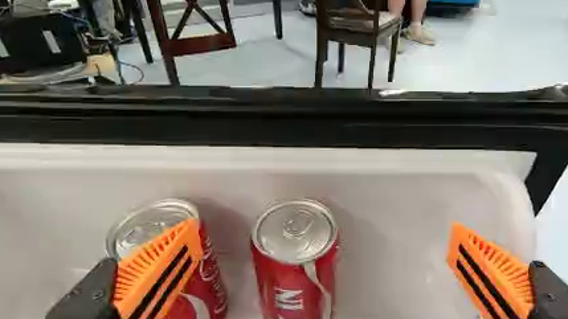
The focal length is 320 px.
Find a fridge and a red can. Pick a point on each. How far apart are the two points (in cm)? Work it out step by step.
Fridge: at (19, 185), depth ~ 20.9 cm
Red can: at (295, 234), depth ~ 19.4 cm
Offset across the image ~ 19.1 cm
Depth offset = 20.9 - 19.4 = 1.5 cm
Straight-line distance = sqrt(offset across the image**2 + depth offset**2) = sqrt(19.1**2 + 1.5**2) = 19.2 cm
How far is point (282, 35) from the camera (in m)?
2.991
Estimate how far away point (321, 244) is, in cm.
19.0
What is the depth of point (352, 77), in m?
2.225
